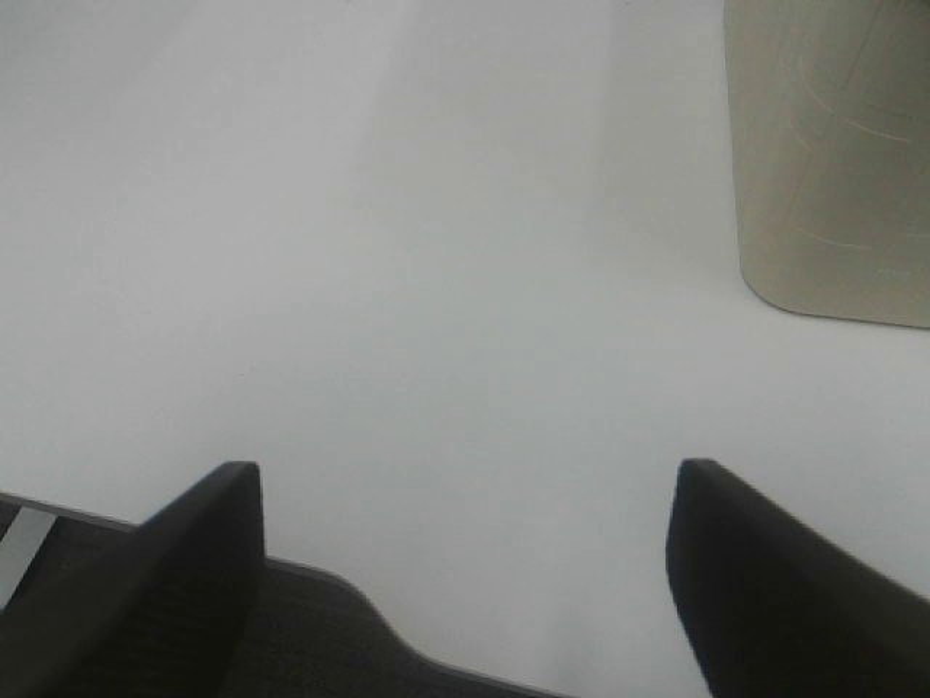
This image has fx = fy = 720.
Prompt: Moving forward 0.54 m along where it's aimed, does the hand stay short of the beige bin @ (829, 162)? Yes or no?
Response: No

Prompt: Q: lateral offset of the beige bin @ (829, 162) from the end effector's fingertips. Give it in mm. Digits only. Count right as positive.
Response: +166

